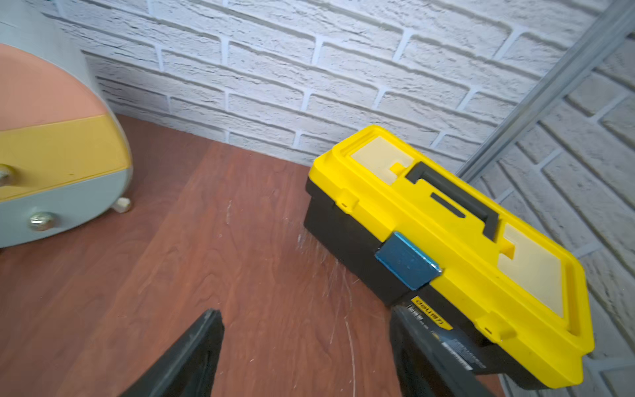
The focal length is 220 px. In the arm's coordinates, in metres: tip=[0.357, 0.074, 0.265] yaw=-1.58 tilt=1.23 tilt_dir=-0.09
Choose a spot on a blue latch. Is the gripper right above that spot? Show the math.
Blue latch: at (407, 265)
Where the gripper would land: (261, 386)
Gap right in the picture ≈ 0.161 m
Gap up in the picture ≈ 0.109 m
Picture right, in the arm's axes = (cos(yaw), sin(yaw)) = (cos(-1.58), sin(-1.58)) = (-0.009, -1.000)
Picture up, in the arm's axes = (-sin(yaw), cos(yaw)) = (1.000, -0.009)
Move = gap right × picture right + gap up × picture up = 0.161 × (-0.009, -1.000) + 0.109 × (1.000, -0.009) = (0.108, -0.162) m
Goal = tip + move = (0.357, 0.074) + (0.108, -0.162) = (0.465, -0.088) m
Length of the move = √(0.108² + (-0.162)²) = 0.195 m
Lined up (within 0.02 m)? 0.195 ≥ 0.02, so no
